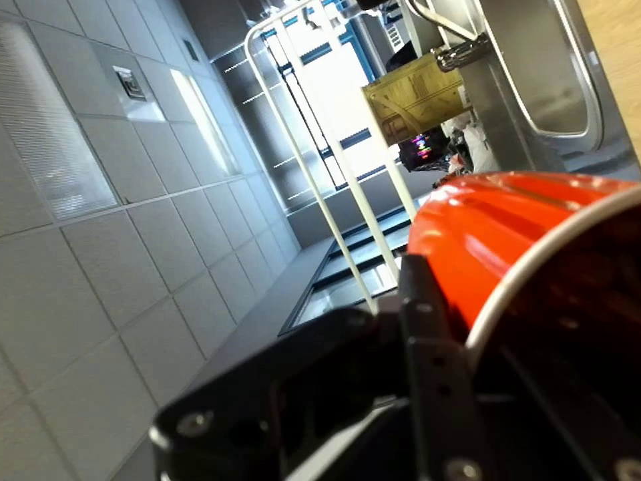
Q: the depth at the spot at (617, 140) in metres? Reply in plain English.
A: The camera is 0.62 metres from the spot at (617, 140).
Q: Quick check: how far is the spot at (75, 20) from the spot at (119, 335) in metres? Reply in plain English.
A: ~2.42 metres
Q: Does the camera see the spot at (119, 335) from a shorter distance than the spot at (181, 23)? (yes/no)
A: yes
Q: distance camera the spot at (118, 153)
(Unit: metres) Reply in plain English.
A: Somewhere near 3.60 metres.
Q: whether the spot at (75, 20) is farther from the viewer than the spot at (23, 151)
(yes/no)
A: yes
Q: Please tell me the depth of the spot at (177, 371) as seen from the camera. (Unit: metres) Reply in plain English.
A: Roughly 3.36 metres.
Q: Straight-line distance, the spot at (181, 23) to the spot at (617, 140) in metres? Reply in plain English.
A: approx 5.84 metres
